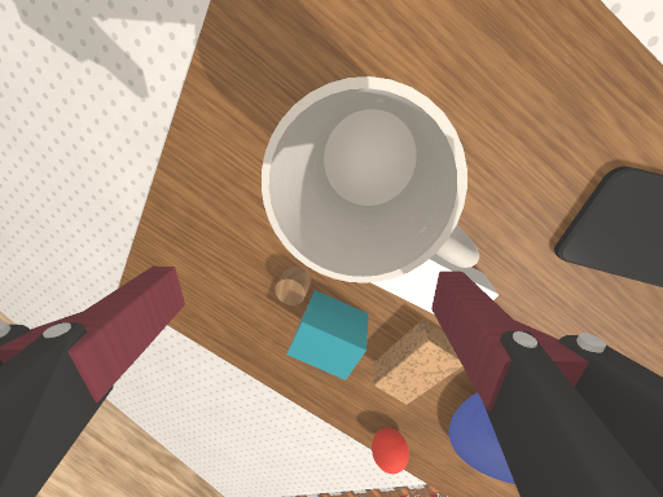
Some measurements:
Comparing how far the cylinder @ column 293, row 286 and the ball @ column 390, row 451 are from the camera, the farther is the ball.
In the depth comparison of the spot at pixel column 215, row 290 and the box @ column 416, row 363, the closer one is the box @ column 416, row 363.
Of the spot at pixel column 447, row 61 and the block @ column 330, row 335, the lower depth value goes to the spot at pixel column 447, row 61.
distance from the spot at pixel column 215, row 290 to the ball @ column 390, row 451 is roughly 10.3in
distance from the spot at pixel column 92, row 174 to the block @ column 330, row 335 is roughly 10.3in
Looking through the camera, the mug @ column 367, row 181 is about 7.5in away.
